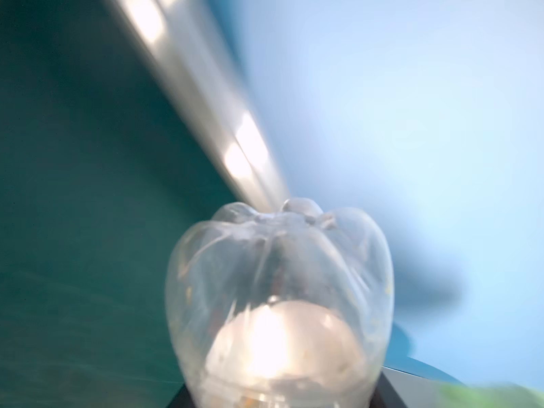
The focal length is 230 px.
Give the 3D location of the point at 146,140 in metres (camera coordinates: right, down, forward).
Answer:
(-0.105, -0.049, 0.201)

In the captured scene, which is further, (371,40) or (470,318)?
(470,318)

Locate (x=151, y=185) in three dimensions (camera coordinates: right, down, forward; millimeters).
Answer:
(-103, -14, 203)

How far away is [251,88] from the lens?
19.0 centimetres

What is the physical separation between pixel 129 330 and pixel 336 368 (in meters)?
0.186

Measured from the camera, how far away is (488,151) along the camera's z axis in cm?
14.8

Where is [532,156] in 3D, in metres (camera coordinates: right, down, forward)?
(0.169, -0.029, 0.140)

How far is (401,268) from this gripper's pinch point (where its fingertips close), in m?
0.239

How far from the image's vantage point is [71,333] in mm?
157

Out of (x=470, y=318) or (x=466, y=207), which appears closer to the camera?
(x=466, y=207)

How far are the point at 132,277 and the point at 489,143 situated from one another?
27.6 centimetres

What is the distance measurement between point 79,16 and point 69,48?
2.3cm

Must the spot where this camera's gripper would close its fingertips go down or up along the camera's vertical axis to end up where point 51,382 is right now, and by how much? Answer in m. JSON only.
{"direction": "down", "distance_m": 0.051}

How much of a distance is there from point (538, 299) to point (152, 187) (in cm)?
38.9

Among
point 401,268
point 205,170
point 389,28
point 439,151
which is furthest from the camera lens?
point 401,268

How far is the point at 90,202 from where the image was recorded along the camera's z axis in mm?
169

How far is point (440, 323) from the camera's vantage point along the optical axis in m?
0.329

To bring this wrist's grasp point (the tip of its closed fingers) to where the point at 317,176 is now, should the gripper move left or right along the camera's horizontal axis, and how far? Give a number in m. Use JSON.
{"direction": "right", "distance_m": 0.040}

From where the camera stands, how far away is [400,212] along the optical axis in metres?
0.210

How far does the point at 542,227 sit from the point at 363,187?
0.444 ft

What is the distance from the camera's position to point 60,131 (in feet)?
0.520

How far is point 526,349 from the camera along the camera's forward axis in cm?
28.4

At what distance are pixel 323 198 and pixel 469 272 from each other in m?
0.171

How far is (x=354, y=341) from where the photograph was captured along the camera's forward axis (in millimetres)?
73

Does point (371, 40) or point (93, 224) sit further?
point (93, 224)

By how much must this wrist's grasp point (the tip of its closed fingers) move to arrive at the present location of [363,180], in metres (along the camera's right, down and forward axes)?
(0.078, -0.075, 0.111)

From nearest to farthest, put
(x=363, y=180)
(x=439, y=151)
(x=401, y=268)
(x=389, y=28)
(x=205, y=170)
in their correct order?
(x=389, y=28), (x=439, y=151), (x=363, y=180), (x=205, y=170), (x=401, y=268)
